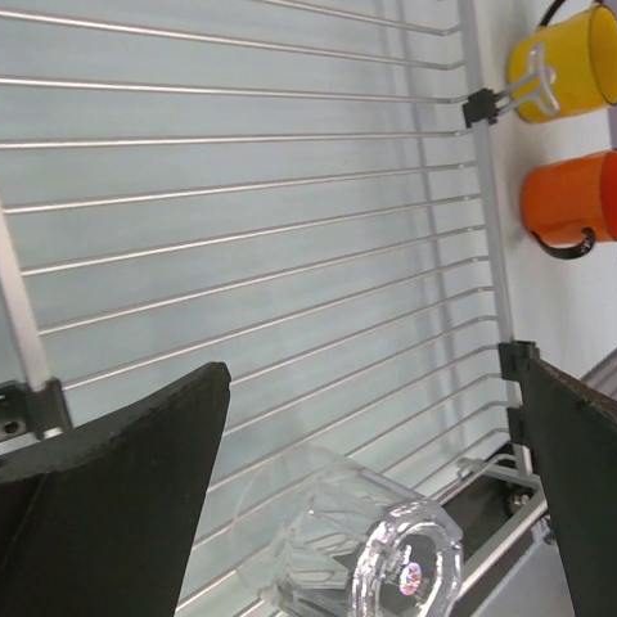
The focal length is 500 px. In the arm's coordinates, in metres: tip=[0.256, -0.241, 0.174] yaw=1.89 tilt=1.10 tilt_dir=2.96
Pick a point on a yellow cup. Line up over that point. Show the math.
Yellow cup: at (585, 48)
Spot straight below the gripper: (162, 350)
Error right in the image ≈ 0.324 m
Error up in the image ≈ 0.249 m
Image right, in the arm's axes = (cos(yaw), sin(yaw)) = (cos(1.89), sin(1.89)) = (-0.314, 0.949)
Image up, in the arm's axes = (-sin(yaw), cos(yaw)) = (-0.949, -0.314)
Move = error right × image right + error up × image up = 0.324 × (-0.314, 0.949) + 0.249 × (-0.949, -0.314) = (-0.338, 0.229) m
Goal = tip + move = (0.256, -0.241) + (-0.338, 0.229) = (-0.082, -0.012) m
Distance to move = √((-0.338)² + 0.229²) = 0.408 m
Already lined up (within 0.02 m)? 0.408 ≥ 0.02, so no
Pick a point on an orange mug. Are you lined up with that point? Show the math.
Orange mug: at (579, 202)
Spot straight below the gripper: (162, 350)
Error right in the image ≈ 0.352 m
Error up in the image ≈ 0.123 m
Image right, in the arm's axes = (cos(yaw), sin(yaw)) = (cos(1.89), sin(1.89)) = (-0.314, 0.949)
Image up, in the arm's axes = (-sin(yaw), cos(yaw)) = (-0.949, -0.314)
Move = error right × image right + error up × image up = 0.352 × (-0.314, 0.949) + 0.123 × (-0.949, -0.314) = (-0.227, 0.295) m
Goal = tip + move = (0.256, -0.241) + (-0.227, 0.295) = (0.029, 0.054) m
Distance to move = √((-0.227)² + 0.295²) = 0.372 m
Lined up (within 0.02 m)? 0.372 ≥ 0.02, so no
